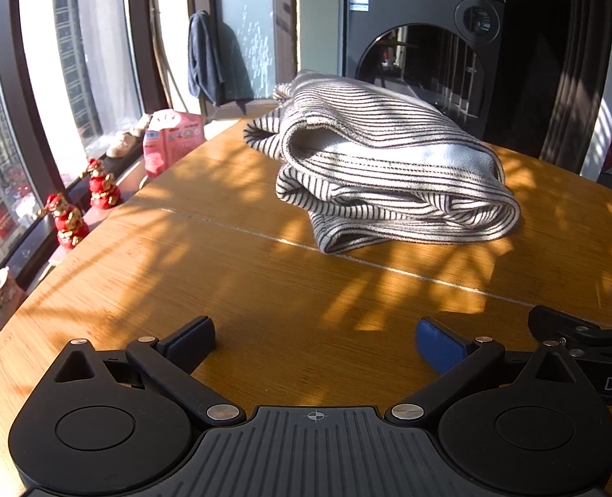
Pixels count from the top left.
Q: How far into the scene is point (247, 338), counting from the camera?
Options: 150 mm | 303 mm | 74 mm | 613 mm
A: 150 mm
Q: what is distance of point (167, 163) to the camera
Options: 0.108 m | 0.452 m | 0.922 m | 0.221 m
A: 0.922 m
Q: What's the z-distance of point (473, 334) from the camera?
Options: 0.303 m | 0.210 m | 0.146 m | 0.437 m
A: 0.146 m
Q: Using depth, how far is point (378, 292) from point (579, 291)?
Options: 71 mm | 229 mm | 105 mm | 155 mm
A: 155 mm
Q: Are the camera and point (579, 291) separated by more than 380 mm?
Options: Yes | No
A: No
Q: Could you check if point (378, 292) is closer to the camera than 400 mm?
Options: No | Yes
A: Yes
